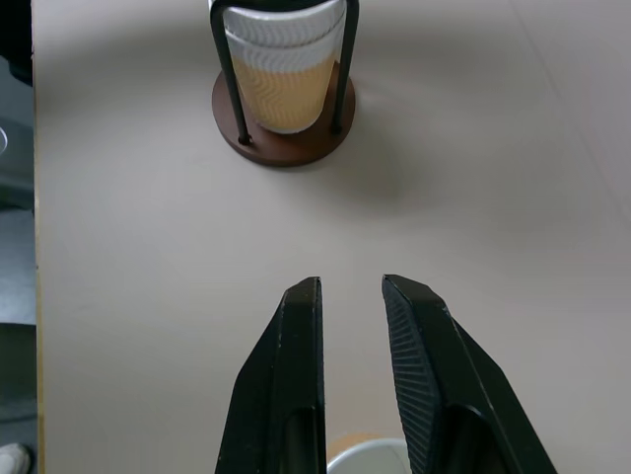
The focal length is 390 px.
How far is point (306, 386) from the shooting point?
62mm

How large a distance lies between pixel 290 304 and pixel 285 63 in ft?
0.490

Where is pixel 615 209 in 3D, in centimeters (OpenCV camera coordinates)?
(22.5, -2.1, 28.4)

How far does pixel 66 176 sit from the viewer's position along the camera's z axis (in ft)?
0.850

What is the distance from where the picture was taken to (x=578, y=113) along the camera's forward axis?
0.305 meters

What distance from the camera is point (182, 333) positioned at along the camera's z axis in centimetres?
23.8

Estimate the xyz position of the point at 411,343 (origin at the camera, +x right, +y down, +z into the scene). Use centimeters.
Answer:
(1.9, 2.0, 7.5)

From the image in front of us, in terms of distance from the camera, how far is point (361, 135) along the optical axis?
28.4cm

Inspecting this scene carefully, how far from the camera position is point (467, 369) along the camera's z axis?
65 mm

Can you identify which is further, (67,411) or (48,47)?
(48,47)

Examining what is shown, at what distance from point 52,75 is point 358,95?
225 mm

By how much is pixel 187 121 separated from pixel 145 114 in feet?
0.100

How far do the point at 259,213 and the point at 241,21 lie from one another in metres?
0.122

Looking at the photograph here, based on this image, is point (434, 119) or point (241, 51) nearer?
point (241, 51)

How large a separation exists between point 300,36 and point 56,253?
0.655 feet

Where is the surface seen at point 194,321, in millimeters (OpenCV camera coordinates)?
(-72, 51, 240)

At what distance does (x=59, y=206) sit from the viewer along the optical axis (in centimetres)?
25.3

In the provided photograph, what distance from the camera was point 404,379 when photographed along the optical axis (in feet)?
0.258

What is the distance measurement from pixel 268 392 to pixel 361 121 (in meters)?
0.253

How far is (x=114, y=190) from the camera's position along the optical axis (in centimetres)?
25.9
